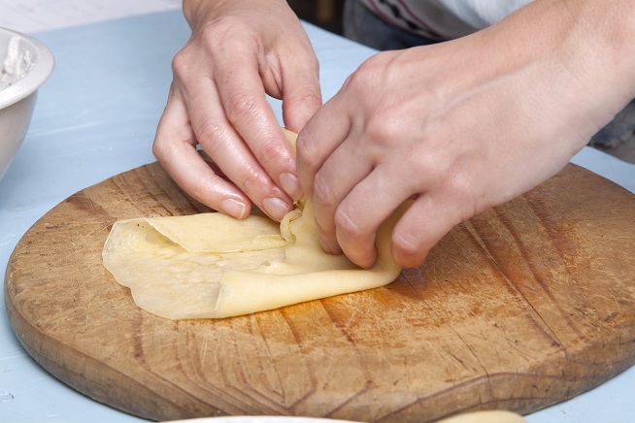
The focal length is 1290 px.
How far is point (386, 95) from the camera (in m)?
0.648
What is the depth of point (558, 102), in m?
0.626
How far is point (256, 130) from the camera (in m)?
0.766
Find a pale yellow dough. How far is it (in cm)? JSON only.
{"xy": [233, 264], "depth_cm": 72.9}
